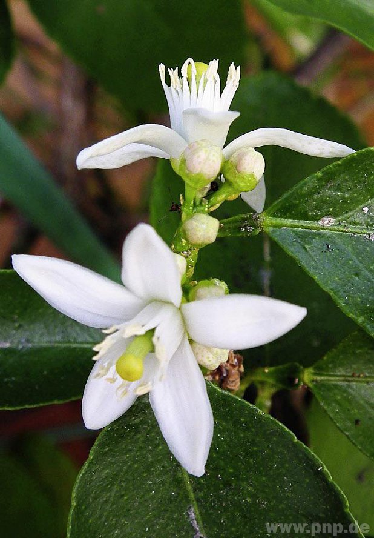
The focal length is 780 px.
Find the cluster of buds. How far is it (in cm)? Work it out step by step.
Position in the image: (201, 179)
Edge pixels: (188, 242), (238, 149)
Apparent size = sqrt((238 - 188)**2 + (242 - 149)**2) = 106 px
Actual size ~ 1.2 cm
Depth = focal length * actual size / apparent size = 780 * 1.2 / 106 = 8.8 cm
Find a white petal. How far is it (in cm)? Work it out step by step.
Position in the image: (184, 411)
Edge pixels: (183, 338), (192, 474)
Apparent size = sqrt((192 - 183)**2 + (474 - 338)**2) = 136 px
Actual size ~ 1.5 cm
Depth = focal length * actual size / apparent size = 780 * 1.5 / 136 = 8.6 cm
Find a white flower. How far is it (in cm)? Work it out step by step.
Position in the image: (170, 335)
Edge pixels: (15, 255), (211, 411)
Apparent size = sqrt((211 - 15)**2 + (411 - 255)**2) = 251 px
Actual size ~ 2.8 cm
Depth = focal length * actual size / apparent size = 780 * 2.8 / 251 = 8.7 cm
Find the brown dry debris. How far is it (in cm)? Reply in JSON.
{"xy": [228, 372], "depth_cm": 10.4}
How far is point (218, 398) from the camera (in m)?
0.097
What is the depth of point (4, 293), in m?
0.108
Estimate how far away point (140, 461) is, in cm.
9.8
